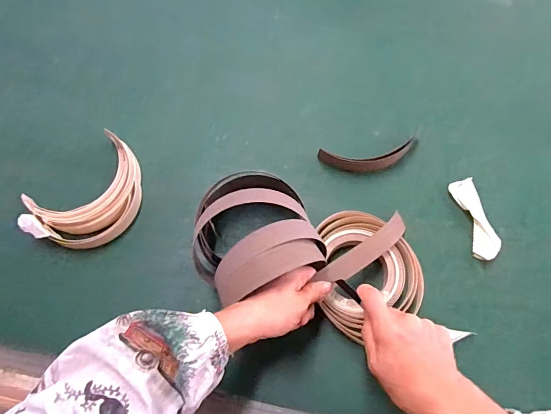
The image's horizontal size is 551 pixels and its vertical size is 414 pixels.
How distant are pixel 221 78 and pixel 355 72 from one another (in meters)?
0.228

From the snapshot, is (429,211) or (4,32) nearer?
(429,211)

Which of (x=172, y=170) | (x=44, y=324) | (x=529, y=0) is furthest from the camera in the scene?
(x=529, y=0)

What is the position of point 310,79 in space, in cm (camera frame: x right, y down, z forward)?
(5.8, -21.4, 63.6)

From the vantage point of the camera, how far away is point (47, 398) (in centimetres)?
30.8

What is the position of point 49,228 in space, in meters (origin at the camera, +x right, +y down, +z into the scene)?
(-0.306, 0.029, 0.514)

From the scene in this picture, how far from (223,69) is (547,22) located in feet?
1.798

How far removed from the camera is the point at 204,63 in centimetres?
66.0

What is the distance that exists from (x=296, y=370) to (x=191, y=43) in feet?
1.816

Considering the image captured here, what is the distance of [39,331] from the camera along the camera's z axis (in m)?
0.489

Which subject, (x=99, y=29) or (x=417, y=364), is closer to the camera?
(x=417, y=364)

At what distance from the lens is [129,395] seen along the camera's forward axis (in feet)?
1.037

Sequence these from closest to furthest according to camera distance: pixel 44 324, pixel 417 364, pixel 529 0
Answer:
pixel 417 364 → pixel 44 324 → pixel 529 0

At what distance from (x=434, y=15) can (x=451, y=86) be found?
161mm

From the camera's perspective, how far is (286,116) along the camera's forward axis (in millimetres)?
602

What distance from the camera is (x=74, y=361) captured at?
344 millimetres

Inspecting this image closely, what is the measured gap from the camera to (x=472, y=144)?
1.812 ft

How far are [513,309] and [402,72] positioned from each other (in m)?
0.397

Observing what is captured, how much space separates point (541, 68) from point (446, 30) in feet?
0.537

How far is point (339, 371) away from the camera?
0.440 metres

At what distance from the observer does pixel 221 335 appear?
34.0 cm

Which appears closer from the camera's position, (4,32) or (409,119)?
(409,119)

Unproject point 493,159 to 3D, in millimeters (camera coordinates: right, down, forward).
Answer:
(309, -67, 539)
